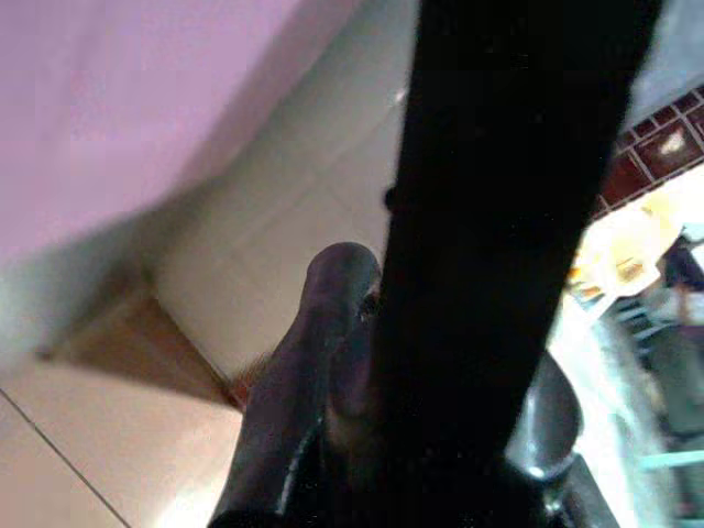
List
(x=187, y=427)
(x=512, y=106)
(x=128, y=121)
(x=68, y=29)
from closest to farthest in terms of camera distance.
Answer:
(x=512, y=106) < (x=68, y=29) < (x=128, y=121) < (x=187, y=427)

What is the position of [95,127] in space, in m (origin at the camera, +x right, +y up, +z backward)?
(-0.168, 0.087, -0.289)

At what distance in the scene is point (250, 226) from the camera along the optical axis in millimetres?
784

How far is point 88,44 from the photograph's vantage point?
22.3 cm

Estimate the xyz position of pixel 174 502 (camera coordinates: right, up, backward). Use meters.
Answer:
(-0.326, -0.435, -0.805)

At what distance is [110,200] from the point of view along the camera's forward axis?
41.4cm

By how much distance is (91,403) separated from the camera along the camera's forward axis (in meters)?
0.795

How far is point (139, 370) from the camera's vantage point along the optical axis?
869 mm

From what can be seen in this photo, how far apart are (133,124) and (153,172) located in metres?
0.121

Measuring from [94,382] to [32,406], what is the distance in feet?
0.314

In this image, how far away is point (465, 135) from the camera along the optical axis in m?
0.045

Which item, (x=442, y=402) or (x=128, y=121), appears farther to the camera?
(x=128, y=121)

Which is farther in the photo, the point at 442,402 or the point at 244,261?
the point at 244,261

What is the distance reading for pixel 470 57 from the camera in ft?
0.140

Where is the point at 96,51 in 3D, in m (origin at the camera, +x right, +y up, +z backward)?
(-0.134, 0.109, -0.231)

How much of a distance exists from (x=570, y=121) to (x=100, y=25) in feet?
0.823

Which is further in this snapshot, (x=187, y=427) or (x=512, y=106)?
(x=187, y=427)

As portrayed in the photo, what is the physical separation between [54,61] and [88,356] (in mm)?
753

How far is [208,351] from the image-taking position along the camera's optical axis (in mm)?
963

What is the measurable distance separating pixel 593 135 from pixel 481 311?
21 millimetres

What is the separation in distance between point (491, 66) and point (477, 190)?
0.012 meters

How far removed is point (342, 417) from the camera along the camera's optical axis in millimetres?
61

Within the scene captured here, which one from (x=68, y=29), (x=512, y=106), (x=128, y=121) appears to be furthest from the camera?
(x=128, y=121)
